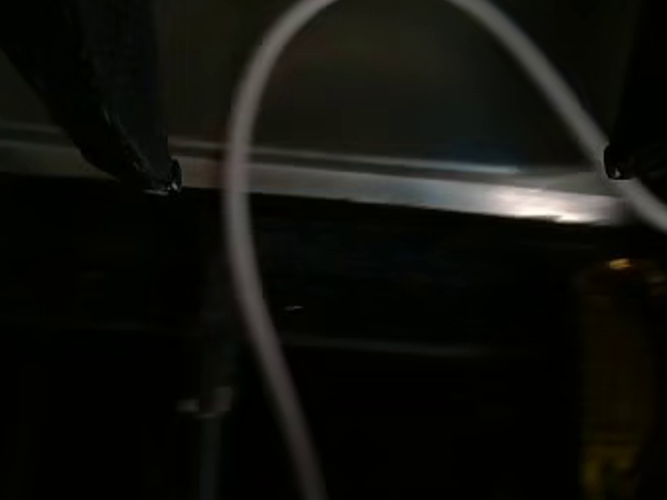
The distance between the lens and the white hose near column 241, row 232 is 400 millimeters.
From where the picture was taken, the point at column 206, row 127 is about 405 millimeters away.
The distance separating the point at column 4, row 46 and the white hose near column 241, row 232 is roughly 323 millimeters.
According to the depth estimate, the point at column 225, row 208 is 415 millimeters from the camera.
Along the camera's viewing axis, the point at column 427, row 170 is 420 millimeters out.
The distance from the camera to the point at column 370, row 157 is 417 millimeters.
